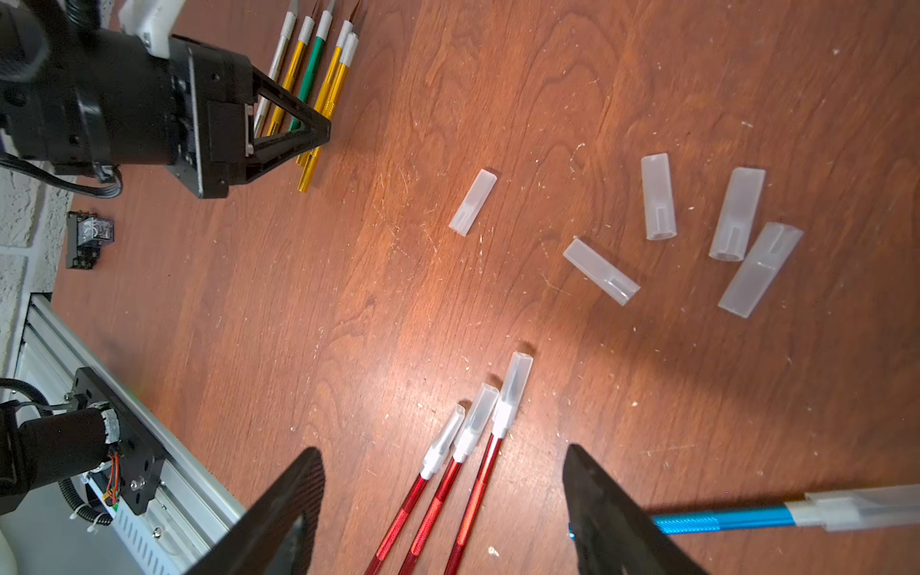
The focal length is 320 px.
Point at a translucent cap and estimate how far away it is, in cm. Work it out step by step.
Location: (436, 456)
Edge pixels: (424, 478), (461, 406)
Size in the image = √((461 − 424)² + (478 − 406)²) = 81 px
Real size ≈ 5.2 cm
Distance = focal length × real size ÷ size in the image = 320 × 5.2 ÷ 81 = 20.5 cm
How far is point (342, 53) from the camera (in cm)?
25.4
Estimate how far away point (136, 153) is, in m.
0.17
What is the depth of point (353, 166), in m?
0.25
